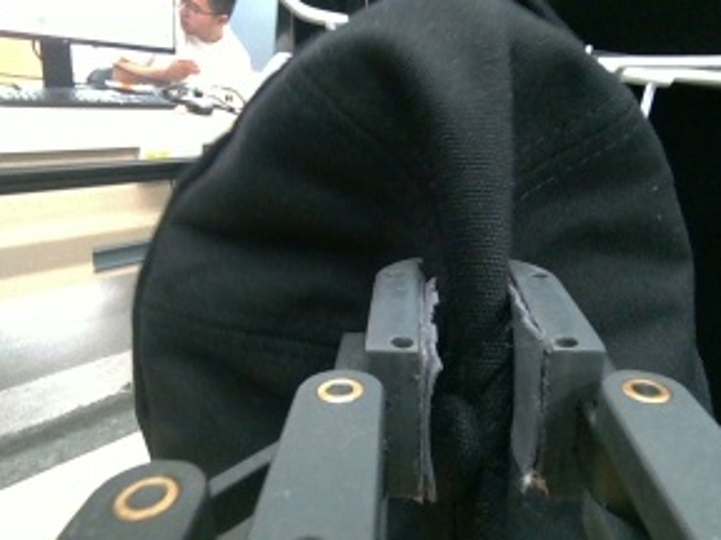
**Question:** Is pixel x=23, y=501 nearer than 20 centimetres to the camera or not? Reply YES or NO.
**Answer:** NO

**Question:** Is pixel x=51, y=148 nearer than 90 centimetres to the camera or not? Reply YES or NO.
**Answer:** NO

**Question:** Is pixel x=43, y=391 nearer than 70 centimetres to the camera or not? Reply YES or NO.
**Answer:** NO

**Question:** Is pixel x=73, y=171 nearer than 140 centimetres to the camera or not? Reply YES or NO.
**Answer:** YES

**Question:** Is pixel x=289, y=301 nearer than 31 centimetres to the camera or not? Reply YES or NO.
**Answer:** YES

